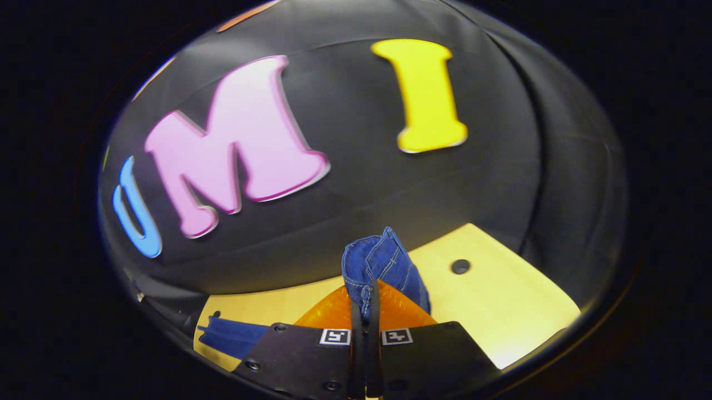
Need the closer of the denim waist at (381, 258) and pixel (422, 129) to the camera. denim waist at (381, 258)
Need the closer of pixel (282, 78) and pixel (250, 239) to the camera. pixel (282, 78)
Need the closer of pixel (458, 156) and pixel (299, 283) to the camera. pixel (458, 156)
Need the closer of pixel (349, 95) and pixel (280, 301) to the camera. pixel (349, 95)
how far apart pixel (349, 95) and the denim waist at (381, 258)
(Unit: millimeters) Digits only. 303
Let me check the distance from pixel (422, 129) to pixel (282, 78). (Unit: millimeters) Digits only. 295
